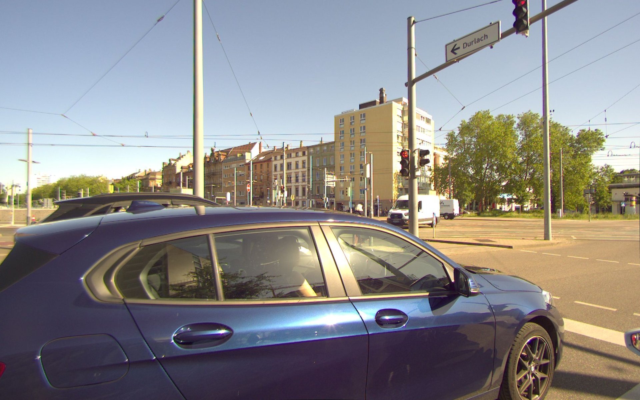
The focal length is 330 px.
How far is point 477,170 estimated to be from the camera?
66818 millimetres

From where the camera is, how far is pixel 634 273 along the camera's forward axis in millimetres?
7361

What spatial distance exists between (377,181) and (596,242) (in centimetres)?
5696

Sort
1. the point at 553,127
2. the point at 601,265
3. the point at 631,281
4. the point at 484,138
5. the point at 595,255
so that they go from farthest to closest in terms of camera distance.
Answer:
1. the point at 553,127
2. the point at 484,138
3. the point at 595,255
4. the point at 601,265
5. the point at 631,281

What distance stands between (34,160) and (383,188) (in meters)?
55.9

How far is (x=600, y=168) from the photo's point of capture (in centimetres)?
6459

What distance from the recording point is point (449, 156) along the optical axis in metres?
67.2

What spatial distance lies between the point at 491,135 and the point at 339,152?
33.8 meters

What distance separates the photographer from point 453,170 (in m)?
64.6

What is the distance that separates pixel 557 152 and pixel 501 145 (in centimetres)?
841

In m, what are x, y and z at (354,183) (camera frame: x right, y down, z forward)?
(7.29, -4.01, 73.91)

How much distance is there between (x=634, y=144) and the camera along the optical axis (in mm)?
21618

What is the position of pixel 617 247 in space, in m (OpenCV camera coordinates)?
(10.44, 1.55, 11.61)

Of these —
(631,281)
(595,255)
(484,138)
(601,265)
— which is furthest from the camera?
(484,138)

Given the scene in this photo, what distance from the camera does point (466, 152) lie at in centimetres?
6510

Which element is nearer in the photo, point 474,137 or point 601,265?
point 601,265

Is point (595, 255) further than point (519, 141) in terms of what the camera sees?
No

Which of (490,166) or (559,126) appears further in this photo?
(559,126)

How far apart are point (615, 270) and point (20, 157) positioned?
34227mm

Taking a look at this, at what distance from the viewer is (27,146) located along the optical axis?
25.1 m

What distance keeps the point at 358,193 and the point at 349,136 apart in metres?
12.7

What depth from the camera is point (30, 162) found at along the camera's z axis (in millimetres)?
25404

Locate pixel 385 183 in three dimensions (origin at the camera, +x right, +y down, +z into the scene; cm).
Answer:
(1321, -379, 6861)
